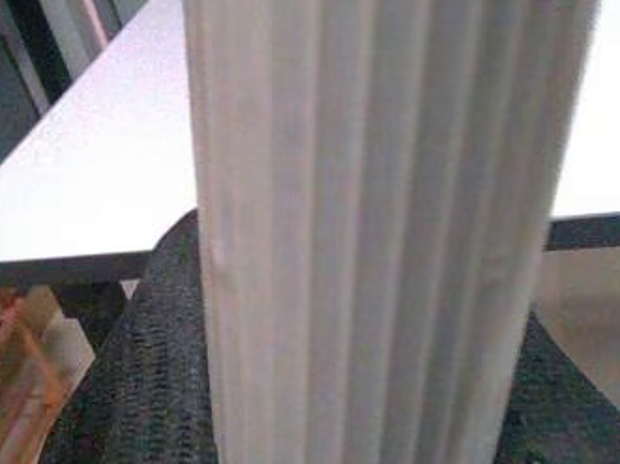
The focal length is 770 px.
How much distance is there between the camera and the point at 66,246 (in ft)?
1.288

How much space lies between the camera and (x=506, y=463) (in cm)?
6.2

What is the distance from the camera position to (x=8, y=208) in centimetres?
44.5

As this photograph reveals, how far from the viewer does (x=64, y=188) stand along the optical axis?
0.451 meters

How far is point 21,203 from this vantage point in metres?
0.448

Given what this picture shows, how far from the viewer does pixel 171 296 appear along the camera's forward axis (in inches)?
2.73

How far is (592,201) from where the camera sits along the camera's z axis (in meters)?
0.321
